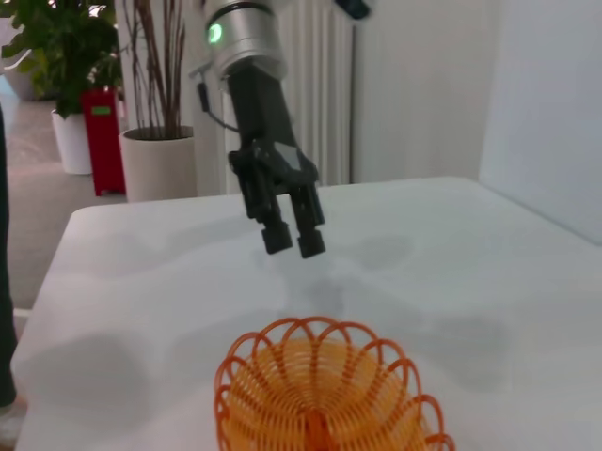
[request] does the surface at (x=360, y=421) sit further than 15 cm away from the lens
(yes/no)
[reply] yes
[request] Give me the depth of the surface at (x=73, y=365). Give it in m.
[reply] approx. 0.440 m
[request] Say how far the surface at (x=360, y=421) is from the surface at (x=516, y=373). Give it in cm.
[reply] approx. 13.2 cm
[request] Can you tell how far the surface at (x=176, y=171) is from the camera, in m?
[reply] approx. 2.282 m
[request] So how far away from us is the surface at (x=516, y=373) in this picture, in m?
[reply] approx. 0.413 m
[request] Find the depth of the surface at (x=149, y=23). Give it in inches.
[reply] approx. 90.2 in
